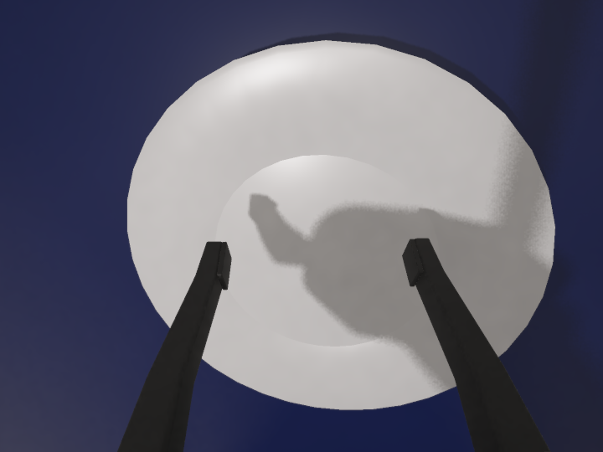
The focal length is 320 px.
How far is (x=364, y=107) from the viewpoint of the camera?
0.137m

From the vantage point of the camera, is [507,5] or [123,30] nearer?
[507,5]

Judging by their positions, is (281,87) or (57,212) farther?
(57,212)

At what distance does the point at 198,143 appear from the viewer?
0.155 m

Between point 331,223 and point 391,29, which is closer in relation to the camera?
point 391,29

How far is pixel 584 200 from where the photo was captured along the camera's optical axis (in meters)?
0.150

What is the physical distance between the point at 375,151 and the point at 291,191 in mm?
47

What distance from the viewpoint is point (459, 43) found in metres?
0.131

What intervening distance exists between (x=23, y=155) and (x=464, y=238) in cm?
25.2

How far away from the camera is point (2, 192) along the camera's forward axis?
20.3 cm

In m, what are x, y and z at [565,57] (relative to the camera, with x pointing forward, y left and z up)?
(0.128, -0.106, 0.068)

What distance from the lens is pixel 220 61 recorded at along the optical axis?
14.9 cm

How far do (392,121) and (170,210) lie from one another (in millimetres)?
123

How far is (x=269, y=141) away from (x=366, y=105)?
0.048 metres

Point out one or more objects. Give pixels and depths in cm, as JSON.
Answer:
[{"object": "plate", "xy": [339, 218], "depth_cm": 17.0}]

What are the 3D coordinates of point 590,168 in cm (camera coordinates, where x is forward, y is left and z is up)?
(14.4, -13.0, 2.6)

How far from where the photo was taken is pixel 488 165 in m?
0.138

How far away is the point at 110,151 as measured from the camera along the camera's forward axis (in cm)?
17.8
